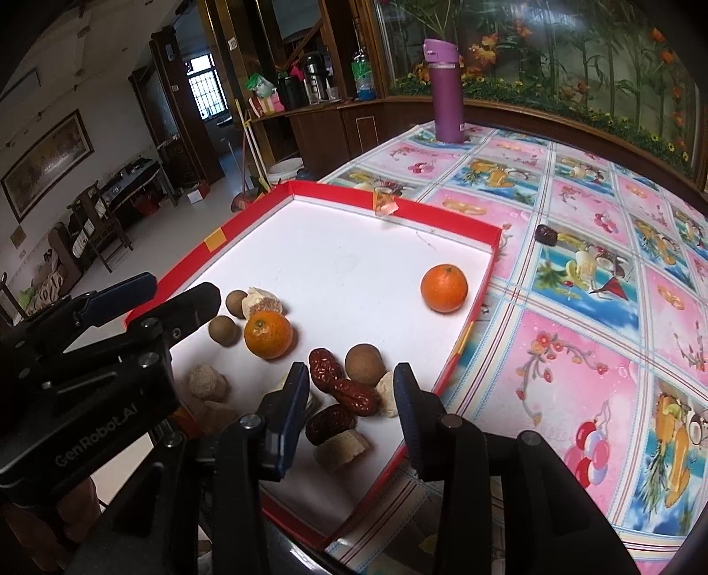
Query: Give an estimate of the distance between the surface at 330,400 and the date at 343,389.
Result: 2.2 centimeters.
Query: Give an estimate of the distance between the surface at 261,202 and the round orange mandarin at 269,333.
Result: 19.9 centimeters.
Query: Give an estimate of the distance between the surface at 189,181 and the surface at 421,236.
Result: 410.0 centimeters.
